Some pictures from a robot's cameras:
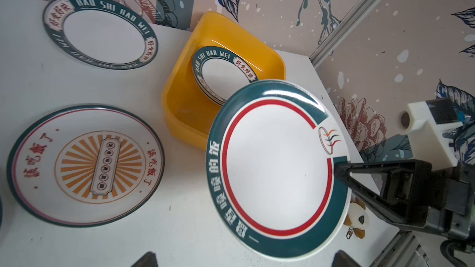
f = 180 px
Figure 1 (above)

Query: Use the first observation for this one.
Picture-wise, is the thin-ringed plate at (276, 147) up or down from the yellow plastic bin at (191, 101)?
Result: down
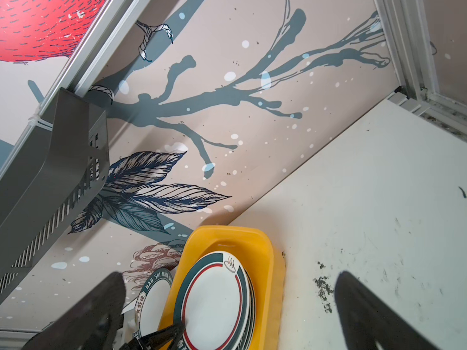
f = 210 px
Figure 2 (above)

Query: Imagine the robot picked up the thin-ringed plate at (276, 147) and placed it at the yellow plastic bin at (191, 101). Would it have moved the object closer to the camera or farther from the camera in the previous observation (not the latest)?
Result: farther
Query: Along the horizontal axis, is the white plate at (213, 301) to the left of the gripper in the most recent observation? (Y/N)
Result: Y
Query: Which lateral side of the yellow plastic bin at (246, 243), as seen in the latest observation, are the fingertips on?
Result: left
